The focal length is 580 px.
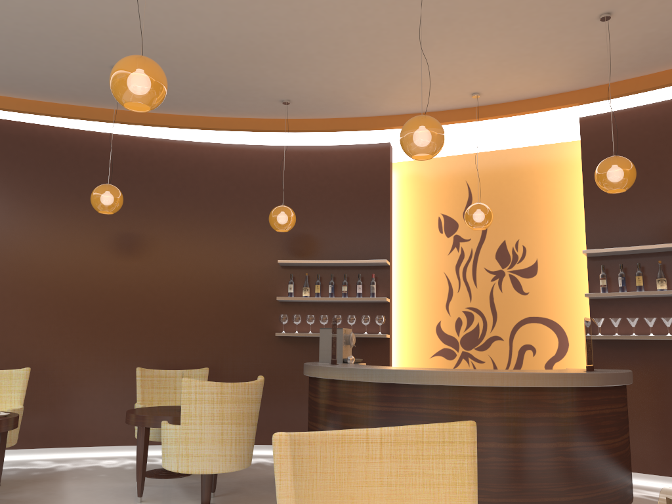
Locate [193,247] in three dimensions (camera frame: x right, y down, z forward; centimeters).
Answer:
(-175, -6, 717)

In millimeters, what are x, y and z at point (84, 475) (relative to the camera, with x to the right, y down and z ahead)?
(-2406, 2142, 5578)

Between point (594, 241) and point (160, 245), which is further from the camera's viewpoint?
point (160, 245)

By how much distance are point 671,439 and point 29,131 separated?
24.9 ft

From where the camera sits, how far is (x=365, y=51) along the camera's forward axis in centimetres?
547

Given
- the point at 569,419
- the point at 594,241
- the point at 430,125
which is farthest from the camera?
the point at 594,241

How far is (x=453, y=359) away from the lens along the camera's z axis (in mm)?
7334

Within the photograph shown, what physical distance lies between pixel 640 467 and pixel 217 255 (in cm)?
510

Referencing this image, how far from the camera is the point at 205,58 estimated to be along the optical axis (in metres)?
5.65

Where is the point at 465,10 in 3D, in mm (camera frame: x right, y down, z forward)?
(1067, -1985, 4789)

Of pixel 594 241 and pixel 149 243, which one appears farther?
pixel 149 243

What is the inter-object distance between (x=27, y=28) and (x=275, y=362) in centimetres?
430

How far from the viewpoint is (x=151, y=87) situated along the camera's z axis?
3.04 metres

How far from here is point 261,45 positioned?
17.7 feet

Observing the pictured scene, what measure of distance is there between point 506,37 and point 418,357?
405 cm

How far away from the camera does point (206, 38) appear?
529 centimetres

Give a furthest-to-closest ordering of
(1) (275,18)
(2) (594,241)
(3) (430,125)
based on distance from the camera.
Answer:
(2) (594,241) > (1) (275,18) > (3) (430,125)

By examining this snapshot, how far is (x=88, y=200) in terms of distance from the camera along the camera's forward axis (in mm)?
6942

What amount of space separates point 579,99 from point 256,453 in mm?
5383

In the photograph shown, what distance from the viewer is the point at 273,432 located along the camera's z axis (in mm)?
6897

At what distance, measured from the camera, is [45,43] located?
543 cm

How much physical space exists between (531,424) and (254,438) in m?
2.04

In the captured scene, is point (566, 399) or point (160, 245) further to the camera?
point (160, 245)
